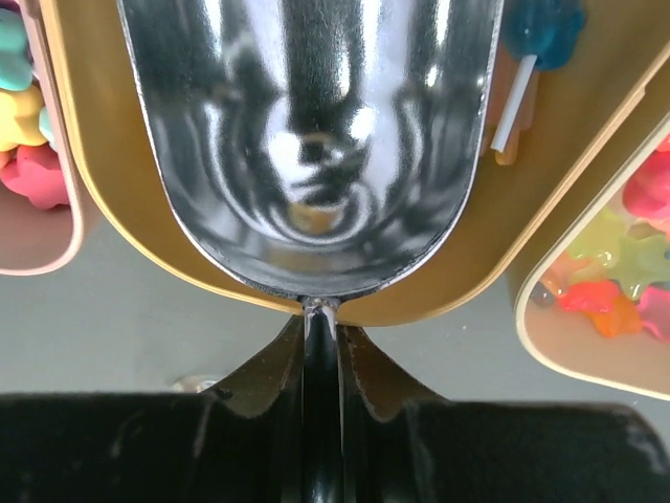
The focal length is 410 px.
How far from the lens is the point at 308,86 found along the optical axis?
0.099 metres

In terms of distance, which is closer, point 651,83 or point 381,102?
point 651,83

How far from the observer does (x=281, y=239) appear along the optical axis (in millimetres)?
117

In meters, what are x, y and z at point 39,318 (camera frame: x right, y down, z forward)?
(-0.161, 0.034, 0.221)

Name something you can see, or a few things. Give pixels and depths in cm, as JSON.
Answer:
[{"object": "shiny metal scoop", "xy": [314, 126], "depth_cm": 10.4}]

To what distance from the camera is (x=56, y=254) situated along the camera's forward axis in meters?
0.123

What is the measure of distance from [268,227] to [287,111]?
0.105 ft

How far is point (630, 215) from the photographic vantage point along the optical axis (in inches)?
4.48

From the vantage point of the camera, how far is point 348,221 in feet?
0.377

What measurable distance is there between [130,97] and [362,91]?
5.6cm

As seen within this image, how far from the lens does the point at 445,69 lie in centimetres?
9.8

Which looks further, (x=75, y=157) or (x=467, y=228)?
(x=467, y=228)

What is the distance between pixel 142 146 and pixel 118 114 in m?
0.013

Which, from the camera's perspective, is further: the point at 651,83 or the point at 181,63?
the point at 181,63

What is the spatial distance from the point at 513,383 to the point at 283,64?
0.191 meters

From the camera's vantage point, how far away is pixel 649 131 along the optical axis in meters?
0.073

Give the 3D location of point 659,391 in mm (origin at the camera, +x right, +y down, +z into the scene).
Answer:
(100, 42, 125)

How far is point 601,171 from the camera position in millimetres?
81
